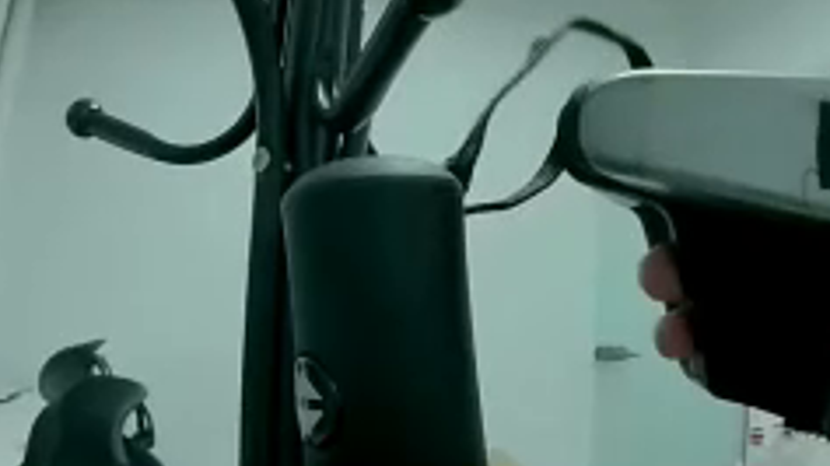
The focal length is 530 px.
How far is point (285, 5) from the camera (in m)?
0.260
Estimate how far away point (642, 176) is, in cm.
12.0
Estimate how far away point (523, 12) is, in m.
2.803
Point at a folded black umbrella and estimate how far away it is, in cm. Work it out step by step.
Pixel: (386, 390)
Endpoints: (294, 347), (469, 332)
Apparent size = √((469 − 294)² + (347 − 332)²) = 176 px
Actual size ≈ 3.1 cm
Distance = focal length × actual size ÷ apparent size = 530 × 3.1 ÷ 176 = 9.3 cm
